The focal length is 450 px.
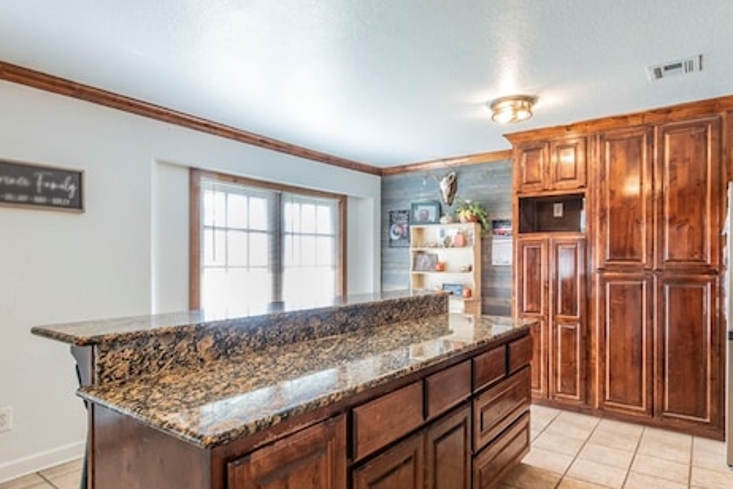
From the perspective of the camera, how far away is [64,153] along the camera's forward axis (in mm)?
2940

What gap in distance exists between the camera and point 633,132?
3.41 metres

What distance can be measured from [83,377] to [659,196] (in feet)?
12.1

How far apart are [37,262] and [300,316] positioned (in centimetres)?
187

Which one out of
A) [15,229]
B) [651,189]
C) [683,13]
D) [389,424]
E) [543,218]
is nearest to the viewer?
[389,424]

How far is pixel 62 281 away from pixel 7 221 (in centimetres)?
45

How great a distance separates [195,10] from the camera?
2.05 meters

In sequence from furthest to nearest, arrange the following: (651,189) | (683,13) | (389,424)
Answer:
(651,189) > (683,13) > (389,424)

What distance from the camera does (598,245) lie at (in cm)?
355

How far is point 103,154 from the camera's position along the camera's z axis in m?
3.13

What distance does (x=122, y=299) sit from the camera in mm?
3175

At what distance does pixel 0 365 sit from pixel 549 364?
3.85 metres

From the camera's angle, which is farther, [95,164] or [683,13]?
[95,164]

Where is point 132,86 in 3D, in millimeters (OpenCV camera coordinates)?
(-1485, -1001, 2970)

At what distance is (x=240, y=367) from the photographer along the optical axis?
1625mm

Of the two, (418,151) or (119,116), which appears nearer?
(119,116)

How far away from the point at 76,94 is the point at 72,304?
1.33 metres

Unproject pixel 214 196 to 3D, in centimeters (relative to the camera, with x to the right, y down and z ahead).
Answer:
(-129, -41, 394)

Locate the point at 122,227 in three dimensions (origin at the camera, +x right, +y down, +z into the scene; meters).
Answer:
(-1.68, -0.11, 3.21)

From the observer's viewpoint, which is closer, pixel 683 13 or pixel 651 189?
pixel 683 13

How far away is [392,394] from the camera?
5.07ft

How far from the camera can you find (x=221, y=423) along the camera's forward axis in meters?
1.07

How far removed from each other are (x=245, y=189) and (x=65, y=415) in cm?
219
